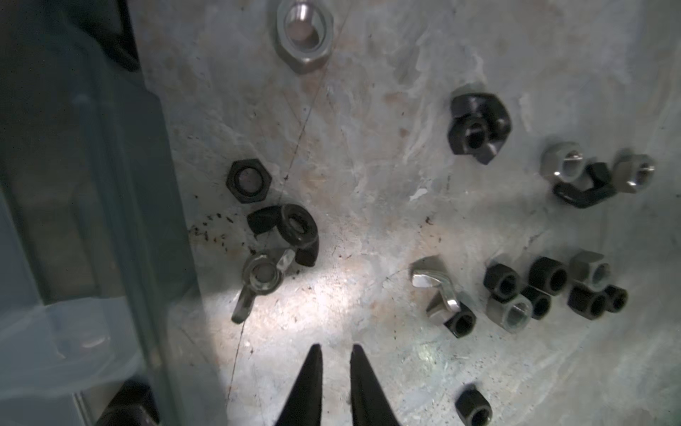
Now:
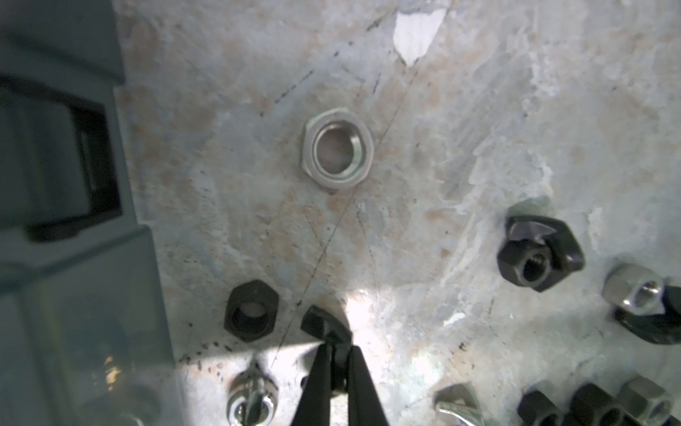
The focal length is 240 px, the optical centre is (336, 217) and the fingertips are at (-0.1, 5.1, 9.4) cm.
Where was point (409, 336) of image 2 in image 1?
[382, 210]
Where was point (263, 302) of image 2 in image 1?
[258, 169]
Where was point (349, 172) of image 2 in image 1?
[315, 47]
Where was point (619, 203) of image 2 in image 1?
[542, 90]
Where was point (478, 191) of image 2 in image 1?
[424, 77]
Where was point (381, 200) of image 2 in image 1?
[346, 84]
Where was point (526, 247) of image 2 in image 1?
[467, 119]
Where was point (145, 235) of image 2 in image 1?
[156, 103]
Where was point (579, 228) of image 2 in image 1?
[512, 111]
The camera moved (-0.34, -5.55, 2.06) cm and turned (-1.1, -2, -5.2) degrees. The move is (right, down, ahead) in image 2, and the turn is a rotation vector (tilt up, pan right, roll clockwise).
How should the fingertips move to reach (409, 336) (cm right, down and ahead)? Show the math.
Same point in image 1: (382, 210)
Lens distortion: small
Corrected for the turn = (382, 210) rotated by (1.1, 2, 5.2) degrees = (391, 210)
Parallax in y = 210 − 336 = -126 px
Pixels from centre = 210 − 217 = -7 px
Depth = (focal length × move down − pixels from centre × move ahead) / parallax = (240 × (-5.55) − (-7) × 2.06) / (-126) = (-1332 − (-14.42)) / (-126) = -1317.58 / (-126) = 10.5 cm
Right of the camera ≈ 3.2 cm
Down from the camera ≈ 4.8 cm
From the fingertips = (right, down, depth) − fingertips = (3.2, 4.8, 10.5) − (-0.1, 5.1, 9.4) = (3.3, -0.3, 1.1) cm
If I closed now, would that point be between the fingertips? maybe
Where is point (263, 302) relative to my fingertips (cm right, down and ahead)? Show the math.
Same point in image 1: (258, 169)
Lens distortion: small
Corrected for the turn = (258, 169) rotated by (1.1, 2, 5.2) degrees = (272, 158)
Parallax in y = 158 − 302 = -144 px
Pixels from centre = 158 − 217 = -59 px
Depth = (focal length × move down − pixels from centre × move ahead) / parallax = (240 × (-5.55) − (-59) × 2.06) / (-144) = (-1332 − (-121.54)) / (-144) = -1210.46 / (-144) = 8.4 cm
Right of the camera ≈ -2.5 cm
Down from the camera ≈ 2.8 cm
From the fingertips = (right, down, depth) − fingertips = (-2.5, 2.8, 8.4) − (-0.1, 5.1, 9.4) = (-2.4, -2.3, -1.0) cm
If I closed now, would that point be between the fingertips? no
